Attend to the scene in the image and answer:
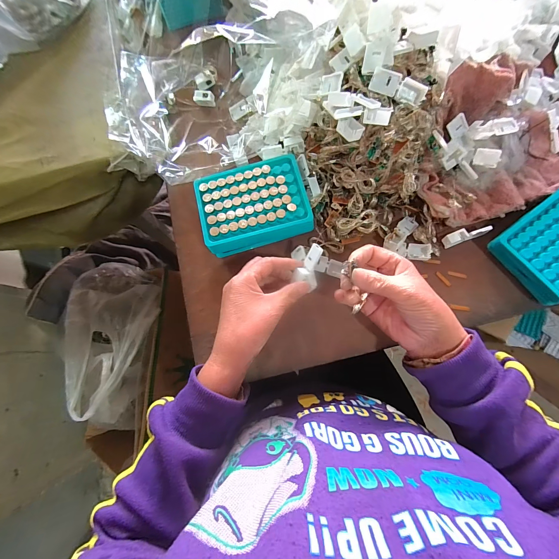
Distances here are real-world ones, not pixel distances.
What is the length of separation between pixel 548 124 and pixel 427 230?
0.213 meters

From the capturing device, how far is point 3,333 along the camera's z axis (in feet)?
1.924

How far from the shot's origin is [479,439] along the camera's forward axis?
0.257m

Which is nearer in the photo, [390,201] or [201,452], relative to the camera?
[201,452]

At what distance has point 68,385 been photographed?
0.420 metres

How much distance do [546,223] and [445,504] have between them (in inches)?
12.70

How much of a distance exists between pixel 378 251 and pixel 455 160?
17.1cm

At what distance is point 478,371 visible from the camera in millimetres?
247

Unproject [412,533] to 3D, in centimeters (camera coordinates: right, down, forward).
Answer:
(7.9, 15.0, 16.3)

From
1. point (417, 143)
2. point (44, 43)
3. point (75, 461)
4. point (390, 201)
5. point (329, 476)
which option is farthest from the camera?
point (75, 461)

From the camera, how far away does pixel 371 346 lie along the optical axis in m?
0.329

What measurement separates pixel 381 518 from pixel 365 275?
17.2cm

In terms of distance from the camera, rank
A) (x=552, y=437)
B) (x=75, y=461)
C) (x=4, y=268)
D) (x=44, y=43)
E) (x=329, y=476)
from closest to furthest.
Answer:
1. (x=329, y=476)
2. (x=552, y=437)
3. (x=44, y=43)
4. (x=75, y=461)
5. (x=4, y=268)

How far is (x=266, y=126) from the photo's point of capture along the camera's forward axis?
365 millimetres

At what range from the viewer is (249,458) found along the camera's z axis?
0.740 ft

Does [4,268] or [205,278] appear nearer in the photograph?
[205,278]

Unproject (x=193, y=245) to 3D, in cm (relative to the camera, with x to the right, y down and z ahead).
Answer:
(-11.6, -4.5, 36.8)

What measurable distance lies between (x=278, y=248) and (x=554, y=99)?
44.0 cm

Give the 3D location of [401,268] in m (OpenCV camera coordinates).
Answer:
(0.121, -0.011, 0.272)

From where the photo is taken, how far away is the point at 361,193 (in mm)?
330

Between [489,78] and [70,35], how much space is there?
0.570m

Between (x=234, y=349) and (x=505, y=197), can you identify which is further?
(x=505, y=197)

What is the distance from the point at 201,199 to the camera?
337 mm
